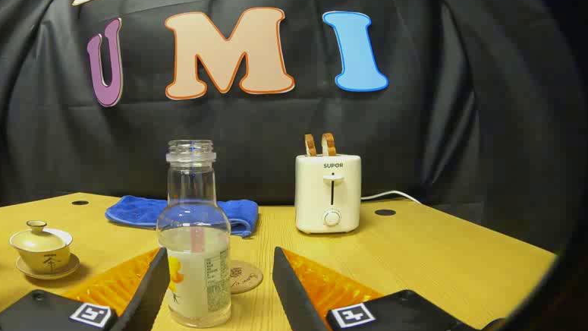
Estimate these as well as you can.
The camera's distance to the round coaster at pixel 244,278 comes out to 26.5 centimetres.
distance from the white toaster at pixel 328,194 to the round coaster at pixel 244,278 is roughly 21.5 centimetres
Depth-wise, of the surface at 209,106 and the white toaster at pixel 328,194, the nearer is the white toaster at pixel 328,194.
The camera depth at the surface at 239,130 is 62.0 centimetres.
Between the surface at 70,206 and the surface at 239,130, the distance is 56.1 centimetres.
